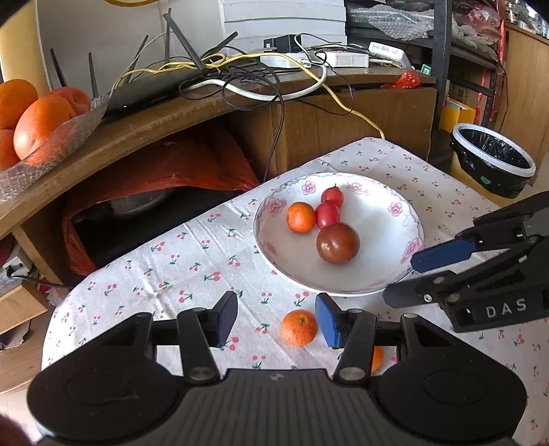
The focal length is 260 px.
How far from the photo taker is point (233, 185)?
0.408m

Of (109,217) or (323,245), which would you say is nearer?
(323,245)

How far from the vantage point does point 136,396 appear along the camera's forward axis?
0.143 ft

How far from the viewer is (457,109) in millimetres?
707

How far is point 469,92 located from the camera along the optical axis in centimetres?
77.6

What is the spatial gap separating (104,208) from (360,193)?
0.374 meters

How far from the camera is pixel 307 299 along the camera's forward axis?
23.8 centimetres

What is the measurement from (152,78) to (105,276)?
14.16 inches

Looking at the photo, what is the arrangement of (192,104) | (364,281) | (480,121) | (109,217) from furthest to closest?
(480,121) > (109,217) > (192,104) > (364,281)

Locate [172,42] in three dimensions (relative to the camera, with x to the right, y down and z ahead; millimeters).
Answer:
(-219, -415, 389)

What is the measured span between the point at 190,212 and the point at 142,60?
41.5 centimetres

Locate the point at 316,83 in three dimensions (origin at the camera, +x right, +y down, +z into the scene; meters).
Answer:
(0.062, -0.233, 0.332)

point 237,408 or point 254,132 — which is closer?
point 237,408

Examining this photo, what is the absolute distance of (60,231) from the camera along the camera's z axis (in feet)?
0.946

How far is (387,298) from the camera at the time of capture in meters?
0.166

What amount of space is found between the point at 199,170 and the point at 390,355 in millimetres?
352

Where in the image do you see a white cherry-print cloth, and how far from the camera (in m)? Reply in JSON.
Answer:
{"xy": [192, 261], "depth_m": 0.275}

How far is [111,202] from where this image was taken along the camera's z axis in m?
0.343
